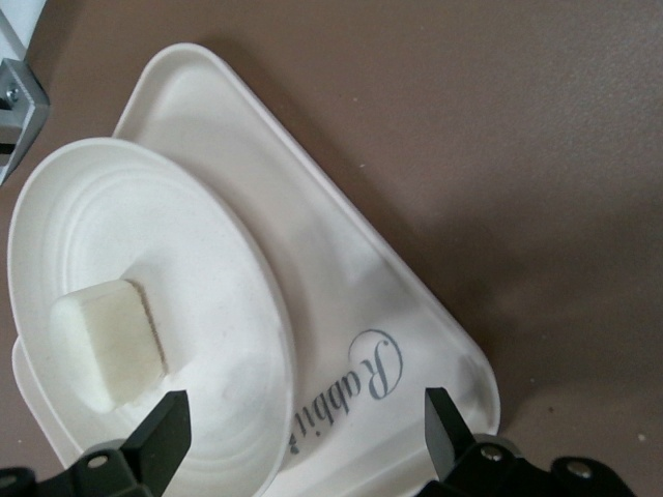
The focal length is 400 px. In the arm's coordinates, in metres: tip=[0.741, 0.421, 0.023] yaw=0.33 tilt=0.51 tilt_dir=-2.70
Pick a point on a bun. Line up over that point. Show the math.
Bun: pixel (109, 347)
Where the gripper would land: (332, 373)
Offset right in the image ≈ -0.117 m
Offset up in the image ≈ 0.002 m
Image right, in the arm's axes = (cos(yaw), sin(yaw)) = (cos(0.33), sin(0.33)) = (0.946, 0.324)
Image up, in the arm's axes = (-sin(yaw), cos(yaw)) = (-0.324, 0.946)
Move = offset right × image right + offset up × image up = -0.117 × (0.946, 0.324) + 0.002 × (-0.324, 0.946) = (-0.111, -0.036) m
Target = tip + move = (0.741, 0.421) + (-0.111, -0.036) = (0.630, 0.385) m
Distance to move = √((-0.111)² + (-0.036)²) = 0.117 m
Lined up to begin with (within 0.02 m)? 0.117 ≥ 0.02, so no
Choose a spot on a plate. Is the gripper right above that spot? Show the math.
Plate: pixel (208, 260)
Where the gripper would land: (332, 373)
Offset right in the image ≈ -0.068 m
Offset up in the image ≈ 0.048 m
Image right, in the arm's axes = (cos(yaw), sin(yaw)) = (cos(0.33), sin(0.33)) = (0.946, 0.324)
Image up, in the arm's axes = (-sin(yaw), cos(yaw)) = (-0.324, 0.946)
Move = offset right × image right + offset up × image up = -0.068 × (0.946, 0.324) + 0.048 × (-0.324, 0.946) = (-0.080, 0.023) m
Target = tip + move = (0.741, 0.421) + (-0.080, 0.023) = (0.661, 0.444) m
Distance to move = √((-0.080)² + 0.023²) = 0.083 m
Lined up (within 0.02 m)? 0.083 ≥ 0.02, so no
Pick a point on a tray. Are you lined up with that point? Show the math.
Tray: pixel (342, 260)
Where the gripper would land: (332, 373)
Offset right in the image ≈ 0.007 m
Offset up in the image ≈ 0.054 m
Image right, in the arm's axes = (cos(yaw), sin(yaw)) = (cos(0.33), sin(0.33)) = (0.946, 0.324)
Image up, in the arm's axes = (-sin(yaw), cos(yaw)) = (-0.324, 0.946)
Move = offset right × image right + offset up × image up = 0.007 × (0.946, 0.324) + 0.054 × (-0.324, 0.946) = (-0.011, 0.053) m
Target = tip + move = (0.741, 0.421) + (-0.011, 0.053) = (0.730, 0.474) m
Distance to move = √((-0.011)² + 0.053²) = 0.054 m
Lined up (within 0.02 m)? 0.054 ≥ 0.02, so no
